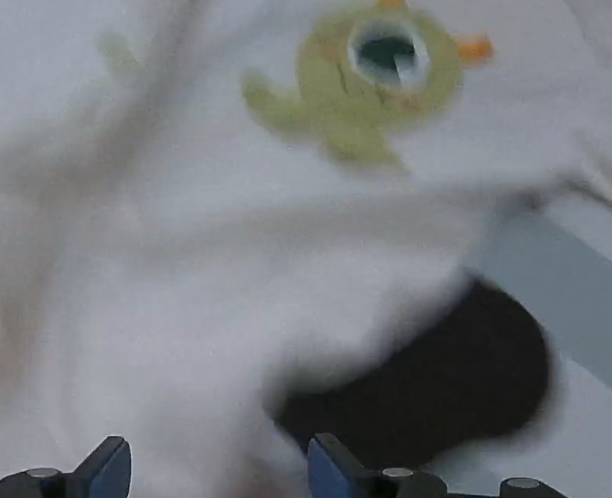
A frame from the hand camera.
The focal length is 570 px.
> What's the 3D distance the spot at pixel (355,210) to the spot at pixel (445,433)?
4.5 in.
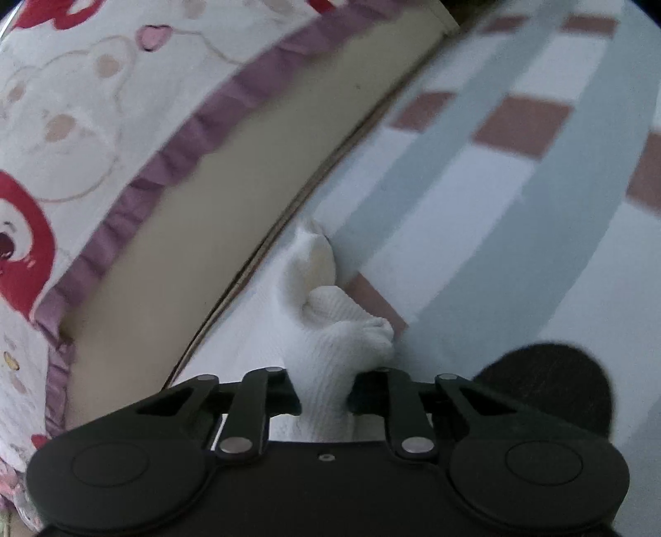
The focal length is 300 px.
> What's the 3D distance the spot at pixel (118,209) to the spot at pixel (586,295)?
16.0 in.
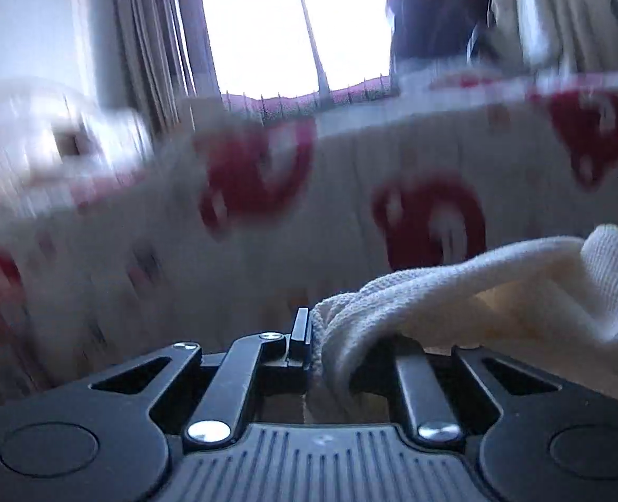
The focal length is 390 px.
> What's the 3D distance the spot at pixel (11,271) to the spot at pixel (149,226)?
15.0 in.
